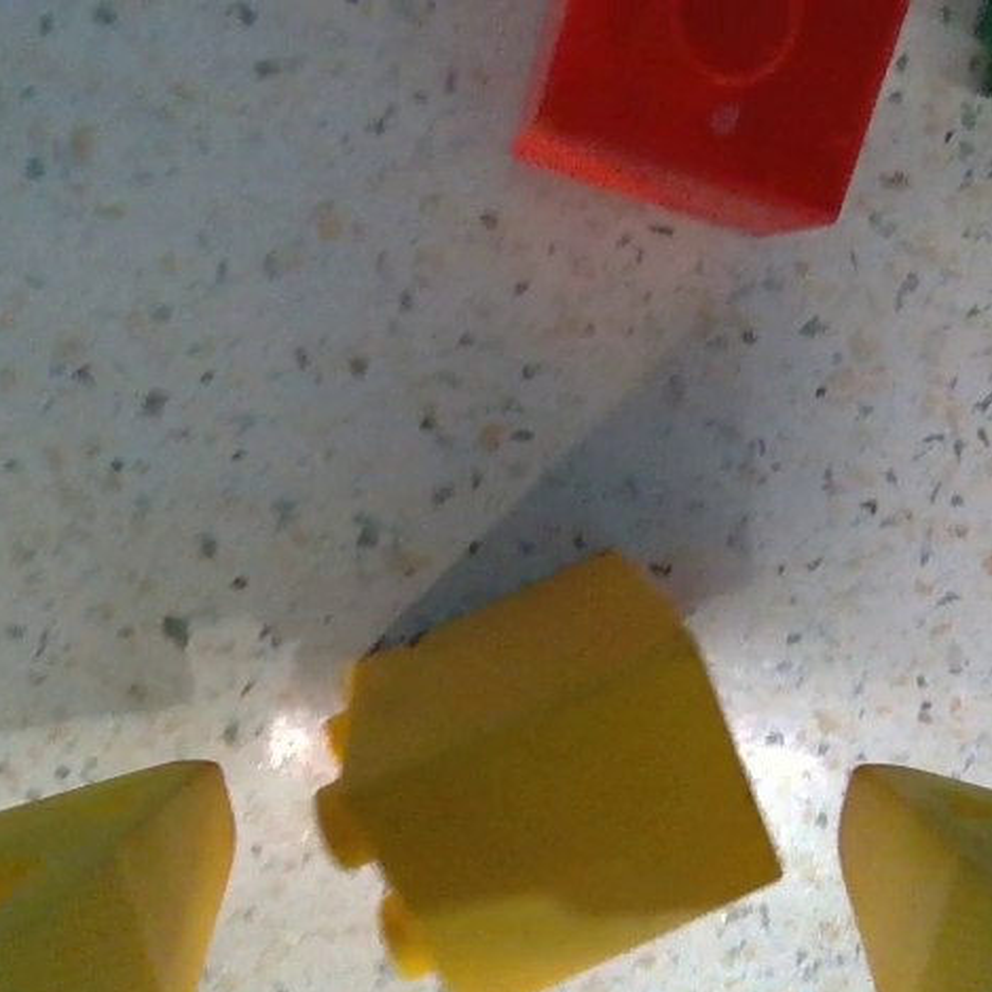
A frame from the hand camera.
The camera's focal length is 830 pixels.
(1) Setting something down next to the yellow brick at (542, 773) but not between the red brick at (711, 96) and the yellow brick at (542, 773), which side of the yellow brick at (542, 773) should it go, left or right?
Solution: left
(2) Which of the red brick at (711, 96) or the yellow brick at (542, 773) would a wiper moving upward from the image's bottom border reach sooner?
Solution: the yellow brick
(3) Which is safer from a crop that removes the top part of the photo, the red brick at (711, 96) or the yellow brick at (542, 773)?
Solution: the yellow brick
